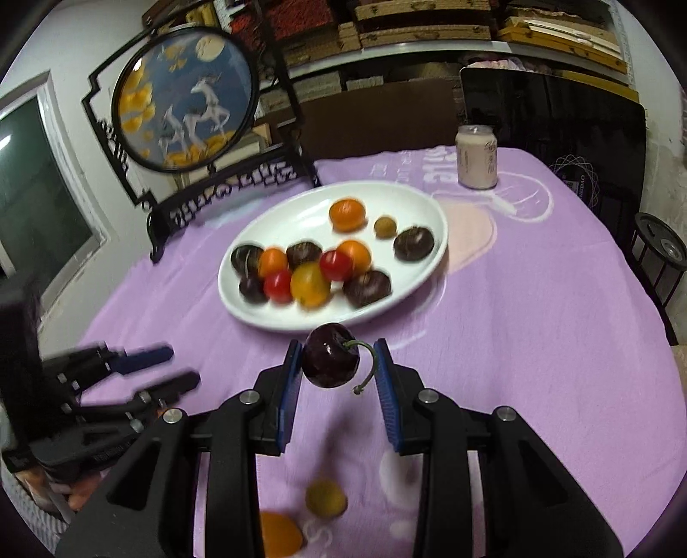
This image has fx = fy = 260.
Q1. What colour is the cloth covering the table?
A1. Light purple

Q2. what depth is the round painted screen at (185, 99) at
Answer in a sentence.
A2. The picture puts the round painted screen at (185, 99) at a depth of 33.5 cm.

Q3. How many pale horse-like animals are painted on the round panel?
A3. There are two pale animals painted on the panel.

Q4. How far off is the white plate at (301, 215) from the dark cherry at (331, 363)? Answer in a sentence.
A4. Between the dark cherry at (331, 363) and the white plate at (301, 215), the distance is 29.5 cm.

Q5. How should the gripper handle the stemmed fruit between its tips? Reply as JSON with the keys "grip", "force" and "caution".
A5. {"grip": "hold the round body from both sides", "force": "gentle", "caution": "avoid squashing the fruit or snagging its stem"}

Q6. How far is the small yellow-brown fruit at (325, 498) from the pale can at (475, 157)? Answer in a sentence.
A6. The 3D distance between the small yellow-brown fruit at (325, 498) and the pale can at (475, 157) comes to 41.1 cm.

